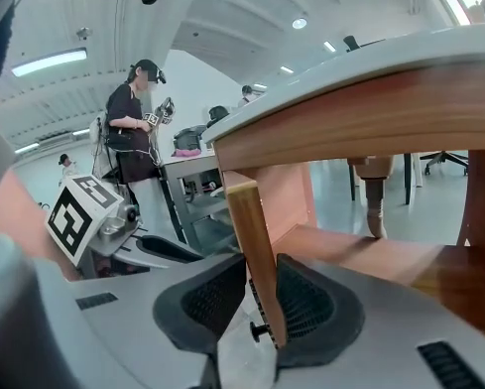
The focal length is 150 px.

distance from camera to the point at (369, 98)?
That's 9.2 cm.

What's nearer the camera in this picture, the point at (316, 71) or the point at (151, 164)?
That's the point at (316, 71).

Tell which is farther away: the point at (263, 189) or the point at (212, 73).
That would be the point at (212, 73).

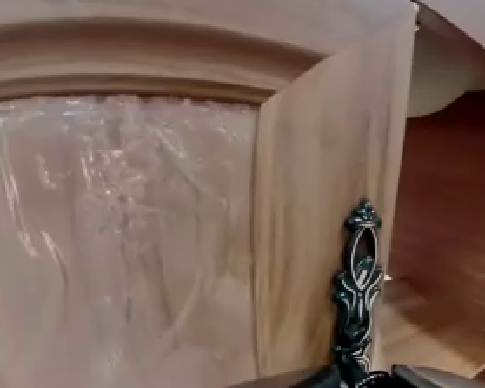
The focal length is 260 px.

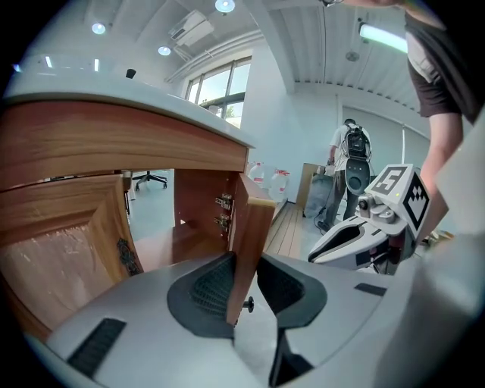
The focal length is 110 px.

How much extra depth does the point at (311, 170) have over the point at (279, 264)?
211.1 cm farther.

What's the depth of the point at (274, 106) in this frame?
The depth is 232.9 cm.

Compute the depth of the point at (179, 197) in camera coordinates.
Around 51.1 cm.

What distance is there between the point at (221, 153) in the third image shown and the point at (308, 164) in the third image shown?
Close to 249.5 cm.

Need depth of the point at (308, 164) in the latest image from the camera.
It's roughly 220.1 cm from the lens.

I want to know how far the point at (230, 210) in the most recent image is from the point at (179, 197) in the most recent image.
Around 30.9 cm.

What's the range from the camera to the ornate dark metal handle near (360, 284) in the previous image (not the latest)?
Roughly 8.6 cm.

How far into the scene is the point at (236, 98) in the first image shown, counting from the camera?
Approximately 402.9 cm.

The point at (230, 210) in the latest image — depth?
I'd say 36.5 cm.

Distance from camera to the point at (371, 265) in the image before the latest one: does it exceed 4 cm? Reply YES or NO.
YES

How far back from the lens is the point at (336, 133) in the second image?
Somewhere near 9.0 cm.

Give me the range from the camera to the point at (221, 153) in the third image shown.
Depth: 23.1 cm.

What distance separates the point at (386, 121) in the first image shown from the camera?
The depth is 8.9 cm.

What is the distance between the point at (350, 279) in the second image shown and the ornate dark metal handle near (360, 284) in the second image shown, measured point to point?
Looks like 0.5 cm.

